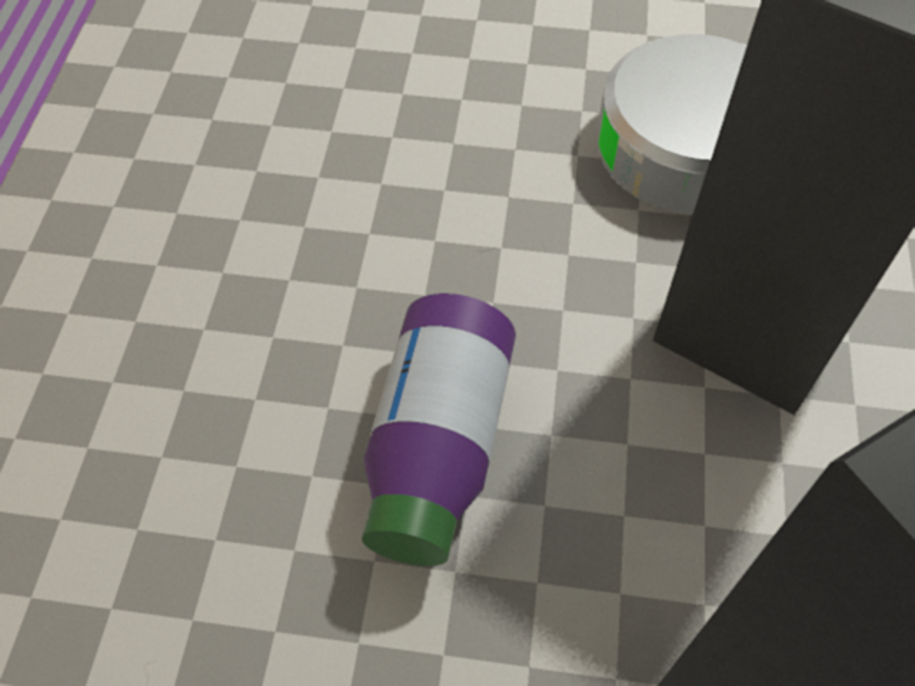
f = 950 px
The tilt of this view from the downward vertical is 32 deg.
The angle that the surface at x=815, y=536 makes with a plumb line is 0 deg.
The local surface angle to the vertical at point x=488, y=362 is 46 deg.
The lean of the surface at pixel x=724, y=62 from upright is 90 deg.
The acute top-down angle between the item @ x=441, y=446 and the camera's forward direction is 12 deg.
